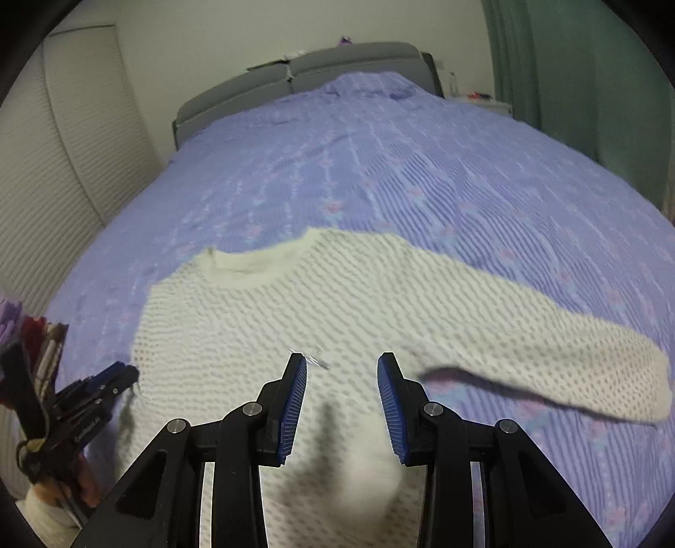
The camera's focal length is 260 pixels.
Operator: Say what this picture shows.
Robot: A cream patterned long-sleeved top is spread out on a bed with a blue-purple striped cover, with a black gripper in the foreground.
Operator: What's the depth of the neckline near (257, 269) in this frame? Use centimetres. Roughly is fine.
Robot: The neckline near (257, 269) is at a depth of 25 cm.
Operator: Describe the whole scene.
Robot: A cream top with a small repeating pattern lies on a bed covered in a blue-purple striped and floral fabric, with one sleeve stretched out to the right. Two black gripper jaws with blue ridged pads reach in from the bottom, and another black device with a hand near it is at the left beside some folded fabric. Behind the bed are a padded headboard, a plain wall and a green curtain.
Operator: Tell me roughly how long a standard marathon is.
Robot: About 42 kilometres
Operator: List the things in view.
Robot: A cream top, a bed with a striped cover, a headboard, a green curtain, a pale ridged panel, a stack of folded fabric, a second black device with a hand near it, and black gripper jaws.
